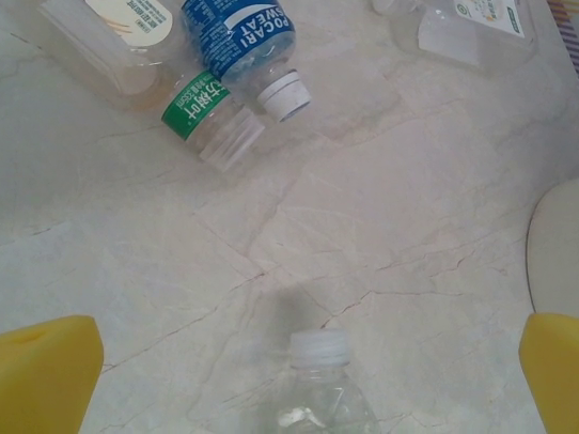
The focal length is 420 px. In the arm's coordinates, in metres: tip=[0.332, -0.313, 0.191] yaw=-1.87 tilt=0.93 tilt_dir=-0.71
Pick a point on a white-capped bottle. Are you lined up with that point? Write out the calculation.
White-capped bottle: pixel (318, 380)
Spot straight below the gripper: (164, 341)
Error right in the picture ≈ 0.097 m
Error up in the picture ≈ -0.022 m
Picture right, in the arm's axes = (cos(yaw), sin(yaw)) = (cos(-1.87), sin(-1.87)) = (-0.295, -0.956)
Picture up, in the arm's axes = (-sin(yaw), cos(yaw)) = (0.956, -0.295)
Move = error right × picture right + error up × picture up = 0.097 × (-0.295, -0.956) + (-0.022) × (0.956, -0.295) = (-0.050, -0.086) m
New position = tip + move = (0.332, -0.313) + (-0.050, -0.086) = (0.282, -0.399) m
Distance to move = √((-0.050)² + (-0.086)²) = 0.099 m
Lined up (within 0.02 m)? 0.099 ≥ 0.02, so no
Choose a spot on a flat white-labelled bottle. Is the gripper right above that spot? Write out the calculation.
Flat white-labelled bottle: pixel (456, 12)
Spot straight below the gripper: (164, 341)
Error right in the picture ≈ 0.200 m
Error up in the picture ≈ 0.261 m
Picture right, in the arm's axes = (cos(yaw), sin(yaw)) = (cos(-1.87), sin(-1.87)) = (-0.295, -0.956)
Picture up, in the arm's axes = (-sin(yaw), cos(yaw)) = (0.956, -0.295)
Move = error right × picture right + error up × picture up = 0.200 × (-0.295, -0.956) + 0.261 × (0.956, -0.295) = (0.191, -0.268) m
New position = tip + move = (0.332, -0.313) + (0.191, -0.268) = (0.523, -0.581) m
Distance to move = √(0.191² + (-0.268)²) = 0.329 m
Lined up (within 0.02 m)? 0.329 ≥ 0.02, so no
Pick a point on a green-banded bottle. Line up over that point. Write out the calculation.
Green-banded bottle: pixel (201, 107)
Spot straight below the gripper: (164, 341)
Error right in the picture ≈ -0.003 m
Error up in the picture ≈ 0.119 m
Picture right, in the arm's axes = (cos(yaw), sin(yaw)) = (cos(-1.87), sin(-1.87)) = (-0.295, -0.956)
Picture up, in the arm's axes = (-sin(yaw), cos(yaw)) = (0.956, -0.295)
Move = error right × picture right + error up × picture up = -0.003 × (-0.295, -0.956) + 0.119 × (0.956, -0.295) = (0.115, -0.032) m
New position = tip + move = (0.332, -0.313) + (0.115, -0.032) = (0.447, -0.345) m
Distance to move = √(0.115² + (-0.032)²) = 0.119 m
Lined up before moving (within 0.02 m)? 0.119 ≥ 0.02, so no
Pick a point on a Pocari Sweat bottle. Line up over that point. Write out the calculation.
Pocari Sweat bottle: pixel (244, 28)
Spot straight below the gripper: (164, 341)
Error right in the picture ≈ 0.015 m
Error up in the picture ≈ 0.174 m
Picture right, in the arm's axes = (cos(yaw), sin(yaw)) = (cos(-1.87), sin(-1.87)) = (-0.295, -0.956)
Picture up, in the arm's axes = (-sin(yaw), cos(yaw)) = (0.956, -0.295)
Move = error right × picture right + error up × picture up = 0.015 × (-0.295, -0.956) + 0.174 × (0.956, -0.295) = (0.162, -0.066) m
New position = tip + move = (0.332, -0.313) + (0.162, -0.066) = (0.494, -0.379) m
Distance to move = √(0.162² + (-0.066)²) = 0.175 m
Lined up before moving (within 0.02 m)? 0.175 ≥ 0.02, so no
